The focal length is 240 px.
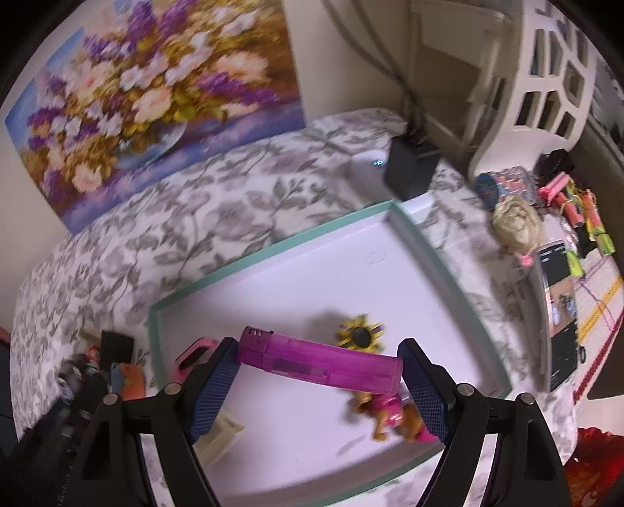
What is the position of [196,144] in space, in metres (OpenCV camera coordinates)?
(-0.212, -0.230, 0.339)

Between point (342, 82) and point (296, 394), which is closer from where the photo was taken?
point (296, 394)

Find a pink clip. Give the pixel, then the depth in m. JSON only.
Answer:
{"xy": [193, 357], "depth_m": 0.199}

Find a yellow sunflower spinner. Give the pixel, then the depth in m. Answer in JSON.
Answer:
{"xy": [360, 334], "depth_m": 0.170}

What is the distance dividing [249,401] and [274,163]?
0.319 m

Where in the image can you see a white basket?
[546,90]

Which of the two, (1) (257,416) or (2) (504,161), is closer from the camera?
(1) (257,416)

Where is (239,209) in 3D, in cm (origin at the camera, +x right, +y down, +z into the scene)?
(-10.2, -8.6, 29.7)

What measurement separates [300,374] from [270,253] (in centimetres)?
15.2

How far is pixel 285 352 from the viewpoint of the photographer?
106mm

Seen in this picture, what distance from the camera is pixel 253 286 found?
0.243 metres

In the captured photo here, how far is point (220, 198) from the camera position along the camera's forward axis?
31.1 cm

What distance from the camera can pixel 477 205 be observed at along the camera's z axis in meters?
0.275

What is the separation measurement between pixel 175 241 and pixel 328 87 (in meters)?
0.400

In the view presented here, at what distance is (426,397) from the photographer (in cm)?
7.8

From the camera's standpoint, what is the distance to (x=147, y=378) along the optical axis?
0.204 m

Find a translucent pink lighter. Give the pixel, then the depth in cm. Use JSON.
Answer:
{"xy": [320, 362], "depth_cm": 10.4}

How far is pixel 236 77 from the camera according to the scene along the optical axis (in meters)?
0.268

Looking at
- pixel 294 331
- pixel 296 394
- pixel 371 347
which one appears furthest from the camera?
pixel 294 331

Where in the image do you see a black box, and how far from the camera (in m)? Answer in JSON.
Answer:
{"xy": [410, 171], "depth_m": 0.205}

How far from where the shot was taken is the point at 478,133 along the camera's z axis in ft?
0.954

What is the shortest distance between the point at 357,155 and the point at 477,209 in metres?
0.185

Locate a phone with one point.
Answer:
(560, 312)
